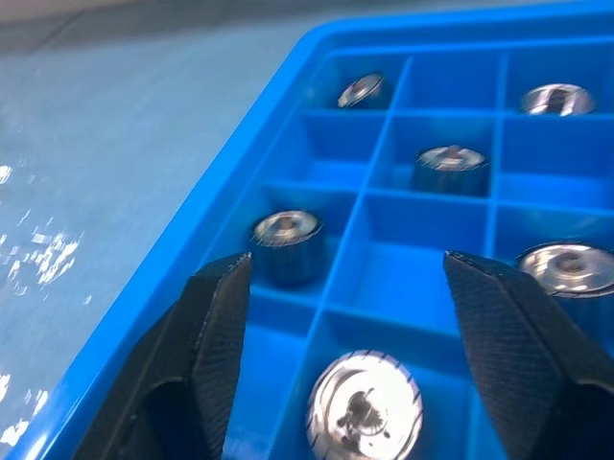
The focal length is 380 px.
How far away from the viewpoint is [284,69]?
0.22 meters

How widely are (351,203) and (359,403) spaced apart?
89 millimetres

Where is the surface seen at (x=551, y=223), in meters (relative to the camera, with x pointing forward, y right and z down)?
(0.149, 0.097, -0.002)

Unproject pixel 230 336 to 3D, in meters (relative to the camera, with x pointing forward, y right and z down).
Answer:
(0.079, -0.016, 0.022)

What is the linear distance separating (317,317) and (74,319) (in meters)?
0.15

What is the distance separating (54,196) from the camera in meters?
0.30

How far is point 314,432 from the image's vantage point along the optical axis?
0.12 metres

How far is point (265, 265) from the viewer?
177 mm

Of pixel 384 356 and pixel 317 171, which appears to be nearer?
pixel 384 356

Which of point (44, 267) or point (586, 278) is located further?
point (44, 267)

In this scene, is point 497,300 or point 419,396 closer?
point 497,300

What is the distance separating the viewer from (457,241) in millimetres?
169

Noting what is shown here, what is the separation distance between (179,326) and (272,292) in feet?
0.28

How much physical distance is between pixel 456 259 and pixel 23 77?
0.59 metres

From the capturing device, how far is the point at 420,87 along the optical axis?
226mm

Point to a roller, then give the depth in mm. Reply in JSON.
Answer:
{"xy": [364, 411], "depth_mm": 123}

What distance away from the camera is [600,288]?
0.13 metres

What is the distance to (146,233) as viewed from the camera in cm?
24.4
